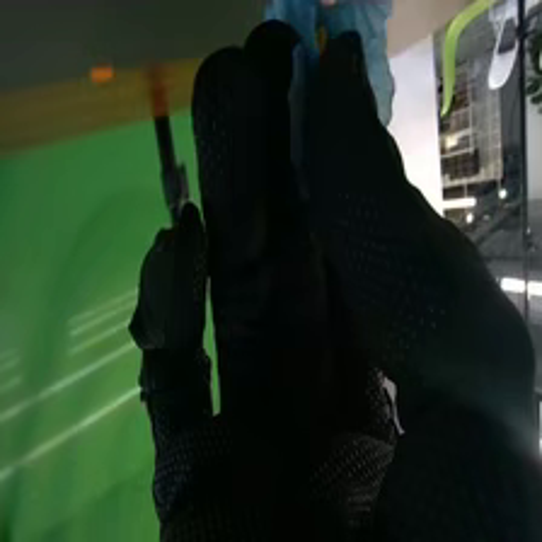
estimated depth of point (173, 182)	40 cm.
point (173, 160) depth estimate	40 cm.
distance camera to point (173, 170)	40 cm.
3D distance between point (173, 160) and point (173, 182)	2 cm.
